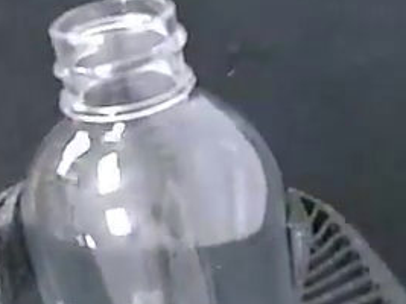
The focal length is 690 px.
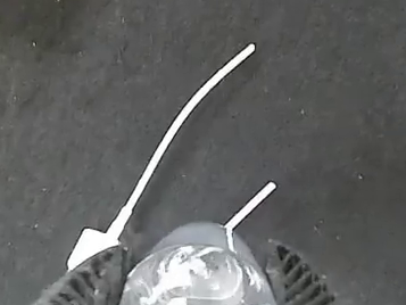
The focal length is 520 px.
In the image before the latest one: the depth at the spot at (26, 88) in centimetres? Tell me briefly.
Approximately 26.5 centimetres.
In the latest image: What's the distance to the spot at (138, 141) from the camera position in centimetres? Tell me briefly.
Around 23.6 centimetres.
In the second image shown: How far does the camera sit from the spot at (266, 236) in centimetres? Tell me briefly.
23.6 centimetres, roughly.
